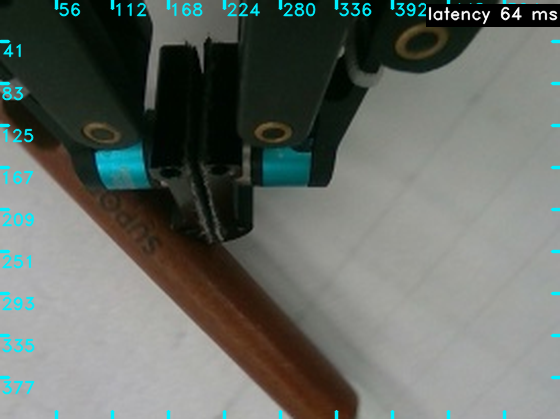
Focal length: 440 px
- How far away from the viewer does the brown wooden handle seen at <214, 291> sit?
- 106 millimetres
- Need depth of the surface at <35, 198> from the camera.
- 115 millimetres
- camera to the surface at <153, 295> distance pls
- 123 millimetres
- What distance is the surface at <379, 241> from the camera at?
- 118 millimetres
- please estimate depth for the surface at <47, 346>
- 127 millimetres
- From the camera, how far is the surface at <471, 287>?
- 122 millimetres
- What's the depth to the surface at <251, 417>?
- 134 millimetres
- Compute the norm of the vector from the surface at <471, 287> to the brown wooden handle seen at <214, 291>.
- 70 millimetres
